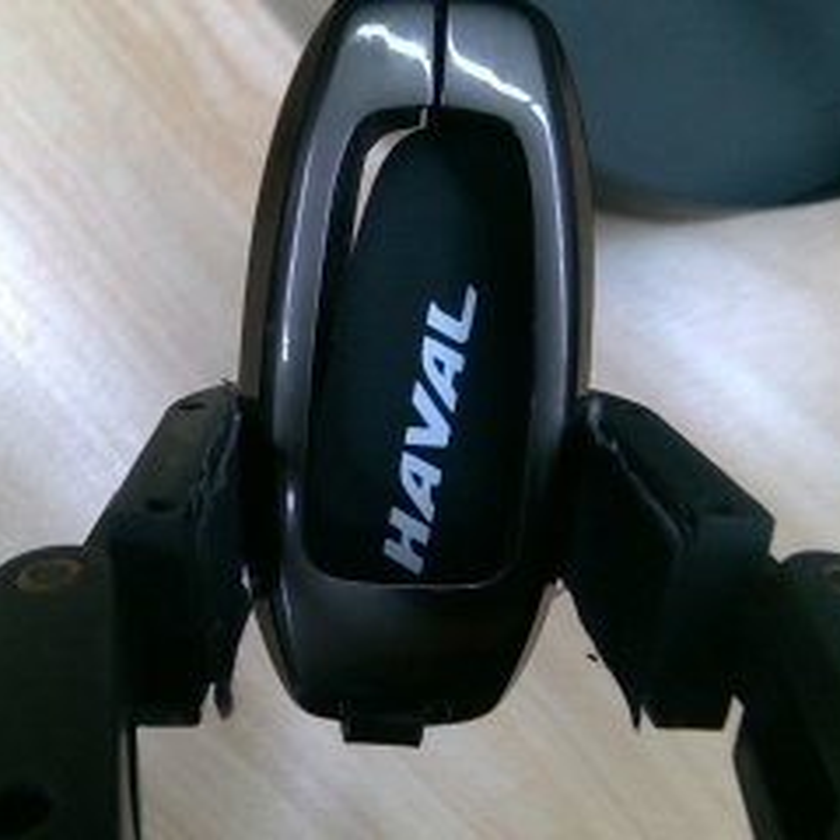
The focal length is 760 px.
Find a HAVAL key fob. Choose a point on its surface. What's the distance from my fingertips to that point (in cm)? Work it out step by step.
Where the fingertips would meet: at (401, 463), depth ≈ 11.2 cm
HAVAL key fob: at (418, 295), depth ≈ 8.0 cm
Ahead = object depth - fingertip depth = 8.0 - 11.2 = -3.2 cm
Right of the fingertips ≈ -0.1 cm
Down from the fingertips ≈ -1.9 cm
Straight-line distance = sqrt(ahead^2 + right^2 + down^2) = sqrt((-3.2)^2 + (-0.1)^2 + (-1.9)^2) = 3.7 cm
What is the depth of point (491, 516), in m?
0.08
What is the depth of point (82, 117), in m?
0.16
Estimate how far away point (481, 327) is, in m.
0.08
